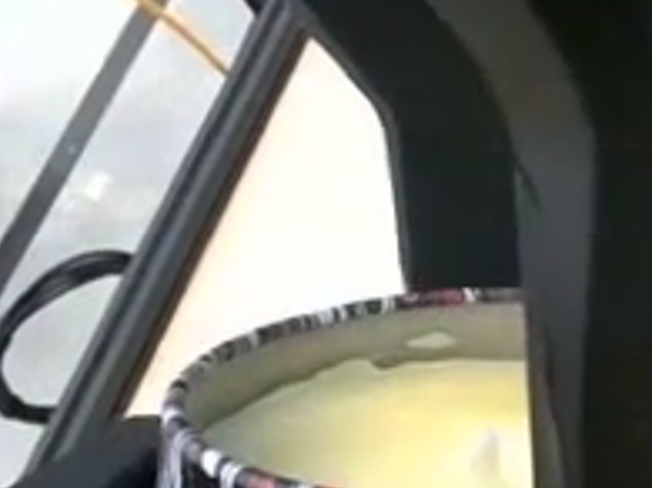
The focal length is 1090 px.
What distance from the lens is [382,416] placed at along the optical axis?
0.109 meters

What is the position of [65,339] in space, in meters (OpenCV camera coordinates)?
(-0.381, 0.141, 1.609)

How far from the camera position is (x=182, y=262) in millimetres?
500

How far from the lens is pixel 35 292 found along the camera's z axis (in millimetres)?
1507

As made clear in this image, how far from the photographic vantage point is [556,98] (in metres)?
0.046

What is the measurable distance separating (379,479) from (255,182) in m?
0.419

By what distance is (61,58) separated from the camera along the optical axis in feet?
7.043

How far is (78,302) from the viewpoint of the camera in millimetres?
1623

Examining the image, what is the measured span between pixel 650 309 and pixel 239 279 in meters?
0.439

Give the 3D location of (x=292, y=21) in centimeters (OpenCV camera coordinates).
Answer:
(-1.6, -11.2, 54.7)

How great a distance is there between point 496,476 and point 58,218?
1.854 meters

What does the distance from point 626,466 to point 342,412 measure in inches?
2.30

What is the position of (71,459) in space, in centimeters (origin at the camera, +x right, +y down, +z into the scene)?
(-2.2, 1.9, 9.5)

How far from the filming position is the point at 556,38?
43 mm

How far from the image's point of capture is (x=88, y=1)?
2219mm

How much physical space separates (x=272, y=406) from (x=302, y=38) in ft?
1.506

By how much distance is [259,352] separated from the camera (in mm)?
111

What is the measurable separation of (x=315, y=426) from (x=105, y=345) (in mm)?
389
